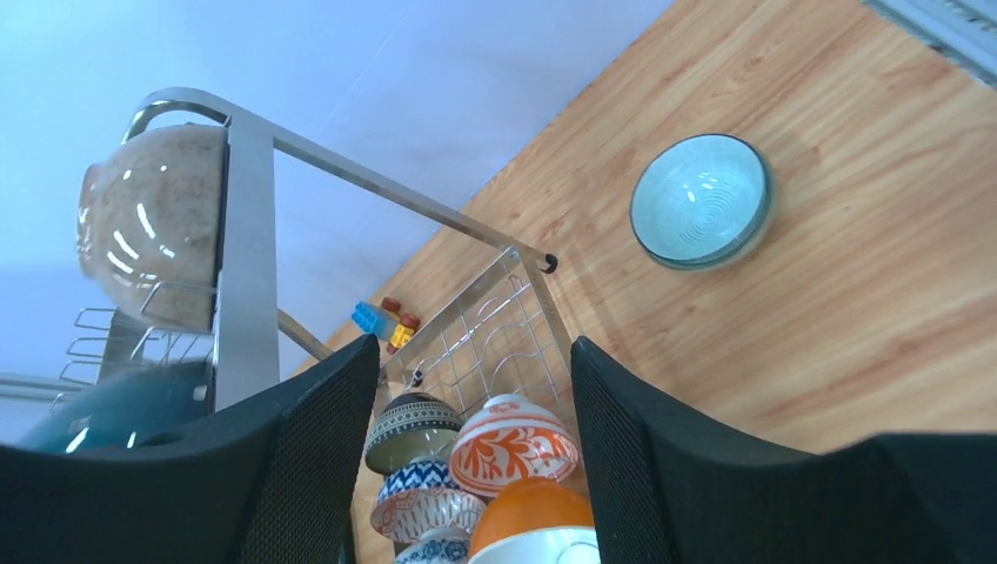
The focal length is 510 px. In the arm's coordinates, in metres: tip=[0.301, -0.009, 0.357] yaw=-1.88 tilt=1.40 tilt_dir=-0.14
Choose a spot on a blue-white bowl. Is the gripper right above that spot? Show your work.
Blue-white bowl: at (701, 205)
Going straight down, the gripper lands at: (811, 455)
Error right in the image: about -0.016 m
Error up in the image: about 0.192 m
Image right, in the arm's axes = (cos(yaw), sin(yaw)) = (cos(-1.88), sin(-1.88)) = (-0.304, -0.953)
Image up, in the arm's axes = (-sin(yaw), cos(yaw)) = (0.953, -0.304)
Move = error right * image right + error up * image up = -0.016 * (-0.304, -0.953) + 0.192 * (0.953, -0.304) = (0.188, -0.043) m
Target = tip + move = (0.301, -0.009) + (0.188, -0.043) = (0.489, -0.052) m
Distance to move = sqrt(0.188^2 + (-0.043)^2) = 0.193 m
Lined up (within 0.02 m)? 0.193 >= 0.02, so no
